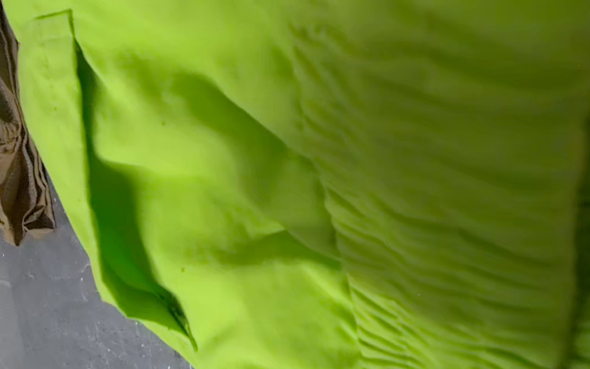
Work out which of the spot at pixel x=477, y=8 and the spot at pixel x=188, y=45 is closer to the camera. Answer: the spot at pixel x=477, y=8
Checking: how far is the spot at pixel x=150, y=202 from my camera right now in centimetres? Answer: roughly 13.8 centimeters
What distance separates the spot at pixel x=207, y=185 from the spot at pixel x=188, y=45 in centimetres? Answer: roughly 4.0 centimeters
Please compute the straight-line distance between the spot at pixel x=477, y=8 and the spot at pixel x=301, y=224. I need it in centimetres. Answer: roughly 6.2 centimeters
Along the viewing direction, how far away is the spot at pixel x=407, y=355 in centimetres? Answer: roughly 9.5 centimeters
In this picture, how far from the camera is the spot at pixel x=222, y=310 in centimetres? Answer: roughly 12.9 centimeters
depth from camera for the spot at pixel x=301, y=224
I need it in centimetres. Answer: roughly 10.6 centimeters
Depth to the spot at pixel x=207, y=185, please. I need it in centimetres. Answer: roughly 12.3 centimeters
